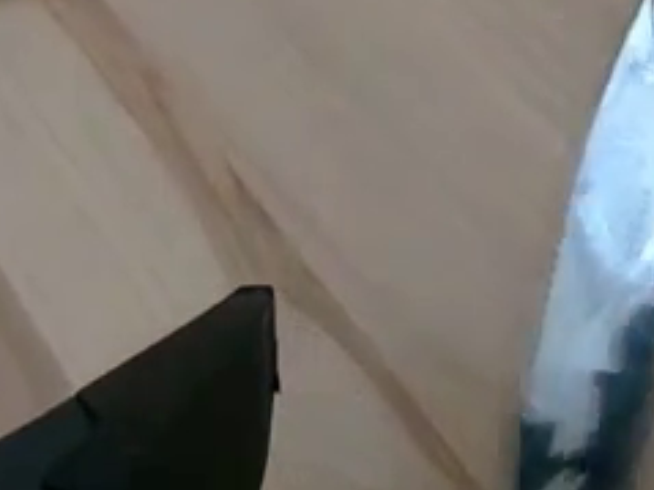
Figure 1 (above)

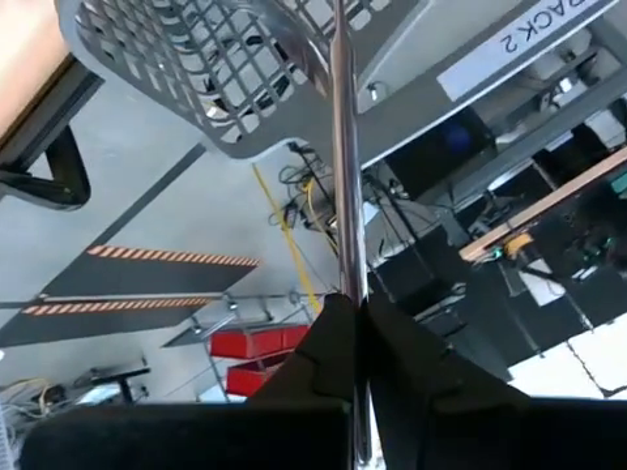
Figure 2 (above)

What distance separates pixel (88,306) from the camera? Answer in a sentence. It's roughly 241.5 centimeters from the lens.
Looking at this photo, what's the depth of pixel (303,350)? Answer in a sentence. It's roughly 7.3 centimeters from the lens.
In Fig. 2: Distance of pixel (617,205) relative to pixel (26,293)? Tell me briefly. Estimated: 329.6 centimeters.
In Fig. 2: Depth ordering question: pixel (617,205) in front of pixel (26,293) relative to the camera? no
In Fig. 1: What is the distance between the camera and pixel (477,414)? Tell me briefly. About 13.7 centimeters.
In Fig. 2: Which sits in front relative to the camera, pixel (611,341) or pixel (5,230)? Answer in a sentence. That would be pixel (5,230).
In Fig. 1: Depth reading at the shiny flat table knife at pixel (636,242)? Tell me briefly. Close to 13.1 centimeters.
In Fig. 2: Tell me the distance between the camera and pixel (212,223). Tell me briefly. Close to 231.5 centimeters.
